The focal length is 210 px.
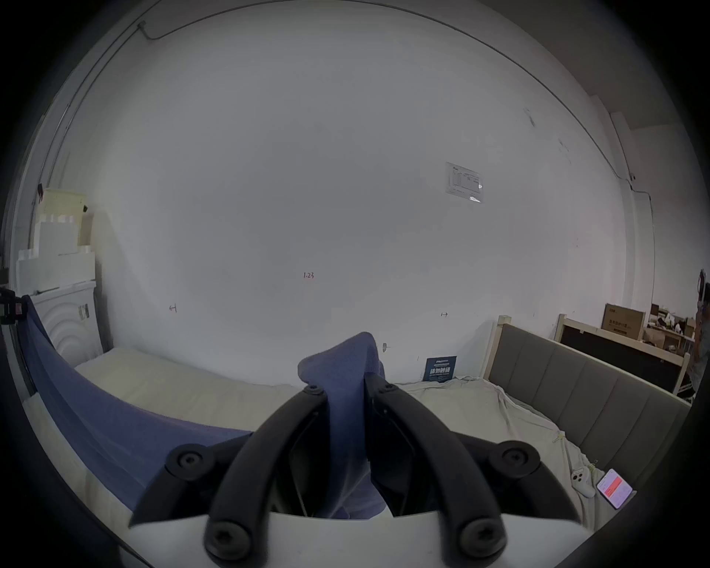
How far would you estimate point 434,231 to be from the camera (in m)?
0.843

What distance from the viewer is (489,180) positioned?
85.9 centimetres

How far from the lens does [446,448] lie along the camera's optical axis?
1.82 inches

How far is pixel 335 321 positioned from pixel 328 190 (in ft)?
1.690

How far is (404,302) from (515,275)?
2.284 feet

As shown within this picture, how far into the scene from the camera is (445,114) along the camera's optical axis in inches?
30.86

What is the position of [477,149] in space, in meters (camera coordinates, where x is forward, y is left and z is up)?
(0.831, -0.641, 0.708)

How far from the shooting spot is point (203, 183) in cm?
66.8

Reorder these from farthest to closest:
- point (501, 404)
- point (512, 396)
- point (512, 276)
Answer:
point (512, 276), point (512, 396), point (501, 404)

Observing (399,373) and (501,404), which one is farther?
(399,373)

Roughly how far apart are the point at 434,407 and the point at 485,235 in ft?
2.652

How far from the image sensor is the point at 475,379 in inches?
33.71

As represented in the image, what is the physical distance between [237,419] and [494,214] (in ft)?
4.552

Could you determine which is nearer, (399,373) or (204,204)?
(204,204)

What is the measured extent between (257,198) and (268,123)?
351mm

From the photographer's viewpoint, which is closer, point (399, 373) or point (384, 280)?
point (384, 280)

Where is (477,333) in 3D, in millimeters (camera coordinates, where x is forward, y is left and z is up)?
(941, -625, -250)

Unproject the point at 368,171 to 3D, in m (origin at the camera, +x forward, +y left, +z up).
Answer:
(0.772, -0.052, 0.459)

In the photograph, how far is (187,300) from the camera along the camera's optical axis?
71.7cm

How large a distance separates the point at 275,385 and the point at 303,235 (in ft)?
2.101

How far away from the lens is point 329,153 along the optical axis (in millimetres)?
738

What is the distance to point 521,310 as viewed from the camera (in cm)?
98.1

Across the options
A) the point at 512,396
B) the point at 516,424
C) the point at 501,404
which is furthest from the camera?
the point at 512,396
